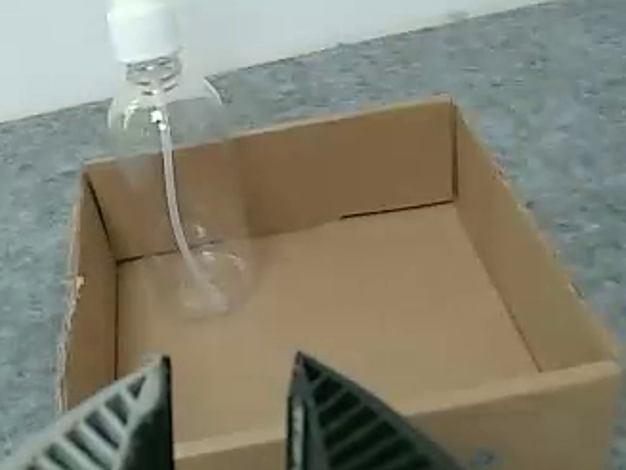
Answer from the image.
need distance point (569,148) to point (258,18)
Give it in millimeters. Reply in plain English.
The actual distance between point (569,148) and point (258,18) is close to 204 millimeters.
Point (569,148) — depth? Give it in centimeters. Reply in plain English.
From the viewpoint of this photo, point (569,148) is 43.5 centimeters away.
